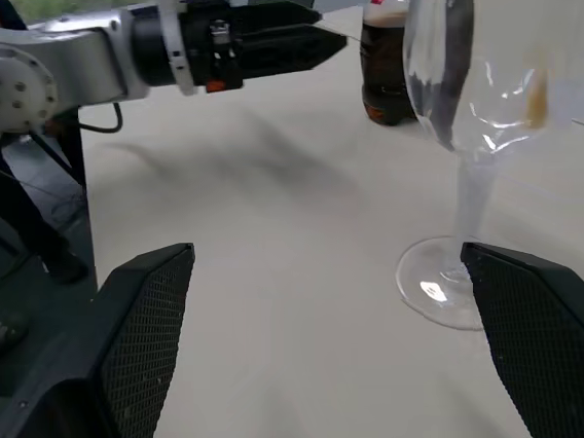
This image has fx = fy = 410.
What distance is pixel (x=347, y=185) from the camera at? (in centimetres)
29.6 centimetres
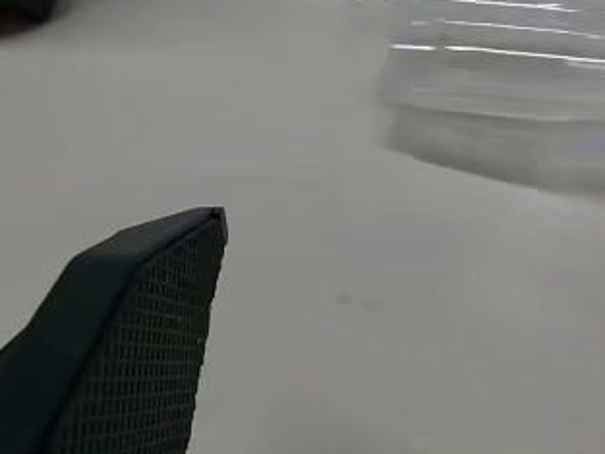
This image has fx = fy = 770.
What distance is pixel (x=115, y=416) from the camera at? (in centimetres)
7.1 centimetres
